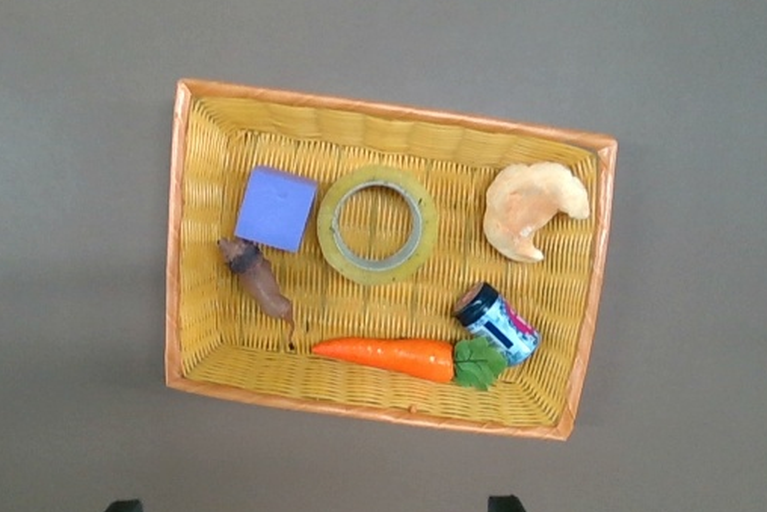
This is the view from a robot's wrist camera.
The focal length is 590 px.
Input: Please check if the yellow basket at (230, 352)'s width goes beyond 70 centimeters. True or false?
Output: false
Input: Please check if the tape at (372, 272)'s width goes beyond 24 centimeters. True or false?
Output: false
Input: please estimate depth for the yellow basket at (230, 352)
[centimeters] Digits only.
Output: 59.2
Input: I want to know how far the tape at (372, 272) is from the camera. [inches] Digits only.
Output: 21.8
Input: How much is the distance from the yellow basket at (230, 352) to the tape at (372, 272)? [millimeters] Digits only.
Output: 168
